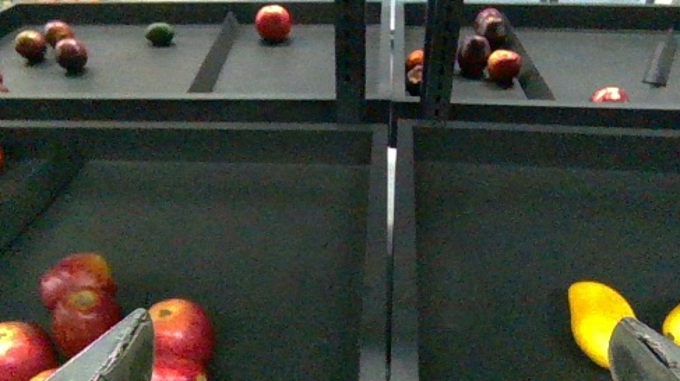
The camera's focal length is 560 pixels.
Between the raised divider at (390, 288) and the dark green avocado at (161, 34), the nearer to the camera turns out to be the raised divider.
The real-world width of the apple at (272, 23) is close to 10 cm.
